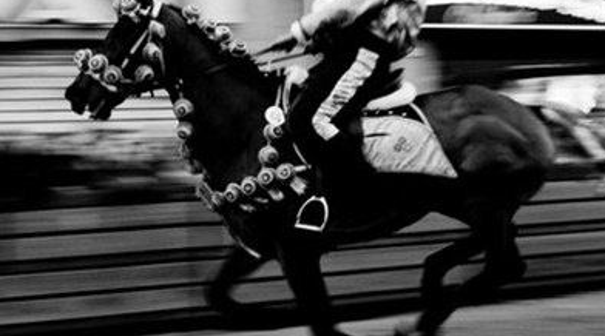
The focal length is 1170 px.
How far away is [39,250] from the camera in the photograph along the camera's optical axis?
752cm

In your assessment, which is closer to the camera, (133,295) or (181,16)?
(181,16)

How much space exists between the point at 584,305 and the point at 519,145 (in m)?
2.90

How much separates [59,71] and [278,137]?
7129mm

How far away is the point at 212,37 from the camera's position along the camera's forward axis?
19.9 feet

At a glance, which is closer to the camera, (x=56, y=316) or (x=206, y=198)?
(x=206, y=198)

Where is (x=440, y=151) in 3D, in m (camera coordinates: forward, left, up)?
(6.15, -0.72, 0.09)

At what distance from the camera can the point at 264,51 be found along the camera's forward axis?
5.96m

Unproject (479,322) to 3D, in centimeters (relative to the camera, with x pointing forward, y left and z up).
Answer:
(818, -121, -106)

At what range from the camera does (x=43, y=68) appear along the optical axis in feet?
40.5

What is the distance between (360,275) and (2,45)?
555cm

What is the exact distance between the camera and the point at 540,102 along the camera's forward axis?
722 cm

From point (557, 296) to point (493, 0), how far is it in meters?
5.81

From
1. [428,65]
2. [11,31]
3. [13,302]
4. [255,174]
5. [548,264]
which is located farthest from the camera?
[428,65]

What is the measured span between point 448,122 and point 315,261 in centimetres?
114

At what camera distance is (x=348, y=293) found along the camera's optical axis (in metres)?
8.41

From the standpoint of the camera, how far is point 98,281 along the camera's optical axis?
7656 mm

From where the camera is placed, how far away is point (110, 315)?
7678 millimetres

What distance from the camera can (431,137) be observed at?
614 cm

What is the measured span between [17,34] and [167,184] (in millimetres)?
4767

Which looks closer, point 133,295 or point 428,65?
point 133,295

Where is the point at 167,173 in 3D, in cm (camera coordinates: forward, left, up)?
(816, 94, -4)

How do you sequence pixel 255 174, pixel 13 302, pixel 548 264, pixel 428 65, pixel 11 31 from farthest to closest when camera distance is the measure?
pixel 428 65 → pixel 11 31 → pixel 548 264 → pixel 13 302 → pixel 255 174
